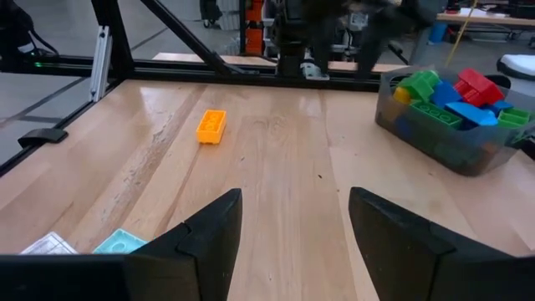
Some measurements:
### If you stood behind the camera looking the way it points, which hand would be on the side of the teal block near (121,243): right or left?
left

### A person facing toward the camera: which side of the yellow block near (402,95) is the teal block near (121,243) on for them, left or right?
right

### Were the yellow block near (402,95) exchanged with an item placed at the very middle of the picture, in which direction, right or left, would the item be carried?
right

### Nudging the light-blue block near (480,116) sideways with fingers on its left side in the camera's view: away from the gripper or toward the gripper?
away from the gripper

